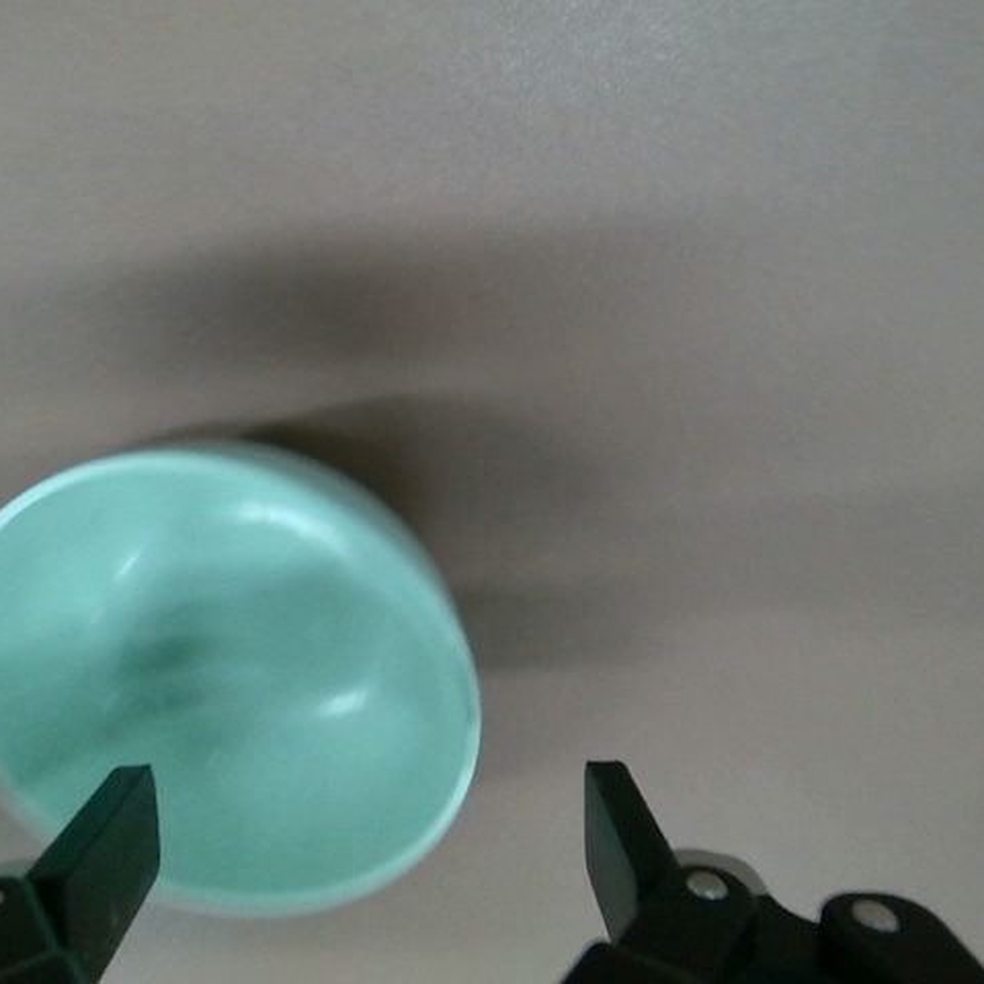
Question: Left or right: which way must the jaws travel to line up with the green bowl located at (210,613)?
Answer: Relative to the gripper, the green bowl located at (210,613) is on the left.

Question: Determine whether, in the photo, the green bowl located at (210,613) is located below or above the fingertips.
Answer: The green bowl located at (210,613) appears above the fingertips in the photo.

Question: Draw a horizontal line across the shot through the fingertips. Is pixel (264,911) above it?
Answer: No.

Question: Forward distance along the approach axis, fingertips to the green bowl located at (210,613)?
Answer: The forward offset of the green bowl located at (210,613) from the gripper's fingertips along the gripper's axis is 74 millimetres.

